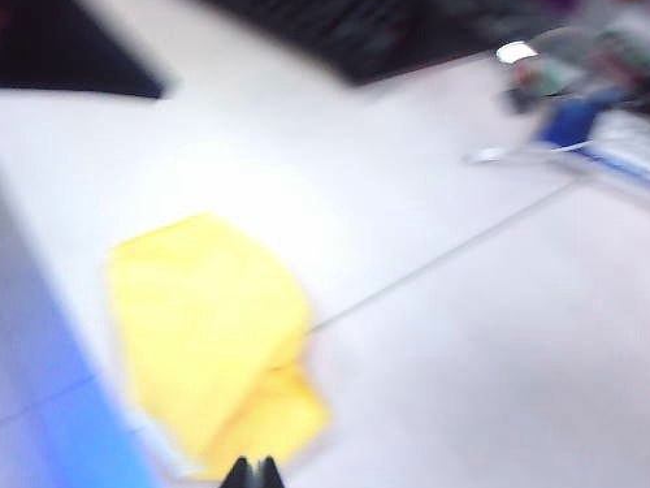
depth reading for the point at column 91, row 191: 21.7 inches
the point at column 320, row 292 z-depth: 20.0 inches
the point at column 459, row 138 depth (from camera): 25.2 inches
